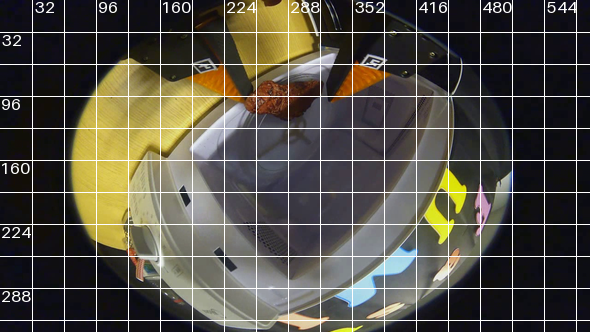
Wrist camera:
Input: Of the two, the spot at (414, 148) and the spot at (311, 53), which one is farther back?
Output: That's the spot at (311, 53).
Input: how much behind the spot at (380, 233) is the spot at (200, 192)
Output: About 4.3cm further away.
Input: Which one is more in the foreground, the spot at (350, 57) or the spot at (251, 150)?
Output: The spot at (350, 57) is closer.
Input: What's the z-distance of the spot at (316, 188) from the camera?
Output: Roughly 34.6cm from the viewpoint.
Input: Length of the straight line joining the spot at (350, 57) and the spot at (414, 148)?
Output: Roughly 9.3cm in a straight line.
